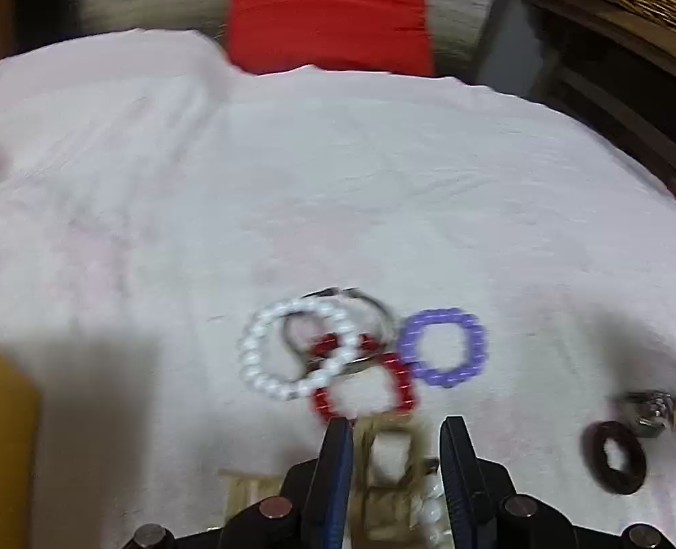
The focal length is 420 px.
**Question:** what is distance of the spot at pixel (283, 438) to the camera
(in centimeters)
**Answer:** Depth: 19.5 cm.

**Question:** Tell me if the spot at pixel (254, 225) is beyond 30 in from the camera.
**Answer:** no

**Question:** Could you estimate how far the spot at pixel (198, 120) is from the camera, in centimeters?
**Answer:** About 42.6 cm from the camera.

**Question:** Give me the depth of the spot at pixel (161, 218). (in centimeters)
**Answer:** Roughly 30.0 cm.

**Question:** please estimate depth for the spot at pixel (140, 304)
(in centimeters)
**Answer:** Maybe 24.3 cm.

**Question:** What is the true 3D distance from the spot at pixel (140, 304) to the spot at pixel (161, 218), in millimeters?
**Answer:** About 84 mm apart.

